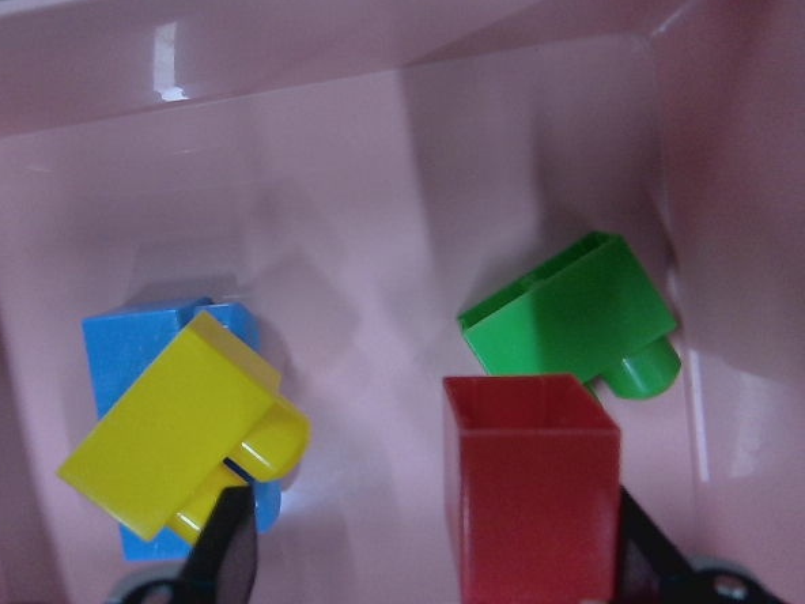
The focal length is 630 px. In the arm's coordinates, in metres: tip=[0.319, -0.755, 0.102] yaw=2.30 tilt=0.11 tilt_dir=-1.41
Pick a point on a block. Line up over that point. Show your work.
Block: at (531, 444)
Where the gripper would land: (425, 407)
Offset right in the picture ≈ 0.025 m
Offset up in the picture ≈ 0.022 m (measured in the arm's xy plane; from this camera angle, the point appears below the landing spot)
Picture right, in the arm's axes = (cos(yaw), sin(yaw)) = (cos(2.30), sin(2.30)) = (-0.666, 0.746)
Picture up, in the arm's axes = (-sin(yaw), cos(yaw)) = (-0.746, -0.666)
Move = offset right × picture right + offset up × picture up = 0.025 × (-0.666, 0.746) + 0.022 × (-0.746, -0.666) = (-0.033, 0.004) m
Target = tip + move = (0.319, -0.755) + (-0.033, 0.004) = (0.286, -0.751) m
Length of the move = √((-0.033)² + 0.004²) = 0.033 m
Lined up already (within 0.02 m)? 0.033 ≥ 0.02, so no
